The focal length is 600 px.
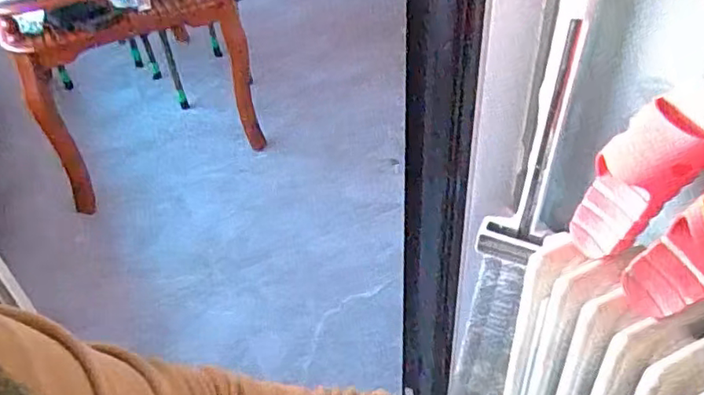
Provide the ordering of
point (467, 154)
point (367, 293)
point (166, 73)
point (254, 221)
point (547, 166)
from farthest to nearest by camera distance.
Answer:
point (166, 73)
point (254, 221)
point (367, 293)
point (467, 154)
point (547, 166)

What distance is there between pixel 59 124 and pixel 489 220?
4.399 feet

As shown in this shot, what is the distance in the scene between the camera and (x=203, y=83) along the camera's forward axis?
2.444 meters

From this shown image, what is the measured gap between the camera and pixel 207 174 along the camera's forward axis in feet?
7.495

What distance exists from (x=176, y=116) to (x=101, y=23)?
81.3 cm

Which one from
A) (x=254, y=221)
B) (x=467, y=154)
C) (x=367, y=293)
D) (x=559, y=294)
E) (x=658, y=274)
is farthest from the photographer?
(x=254, y=221)

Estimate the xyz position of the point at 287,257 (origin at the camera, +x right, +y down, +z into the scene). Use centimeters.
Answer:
(-21.0, 19.6, 199.1)

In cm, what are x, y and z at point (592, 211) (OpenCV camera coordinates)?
(28.5, 1.7, 71.4)

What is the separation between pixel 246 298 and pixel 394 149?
2.665 ft

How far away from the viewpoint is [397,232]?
2.013 metres

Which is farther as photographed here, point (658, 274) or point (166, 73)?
point (166, 73)

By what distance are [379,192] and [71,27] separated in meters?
1.088

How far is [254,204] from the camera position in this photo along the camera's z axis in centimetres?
219.7

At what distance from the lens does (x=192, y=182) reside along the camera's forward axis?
2.262 m

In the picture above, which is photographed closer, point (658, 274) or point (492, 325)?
point (658, 274)

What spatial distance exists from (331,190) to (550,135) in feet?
4.700

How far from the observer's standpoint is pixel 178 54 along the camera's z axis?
245.8 centimetres

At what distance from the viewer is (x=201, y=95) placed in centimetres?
242.2

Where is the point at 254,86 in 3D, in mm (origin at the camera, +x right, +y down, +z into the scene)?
(-399, -452, 2463)

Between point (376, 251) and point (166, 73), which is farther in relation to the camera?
point (166, 73)

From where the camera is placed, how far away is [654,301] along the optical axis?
654 millimetres

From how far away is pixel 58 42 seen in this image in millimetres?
1573

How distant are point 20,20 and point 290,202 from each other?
102.5 centimetres
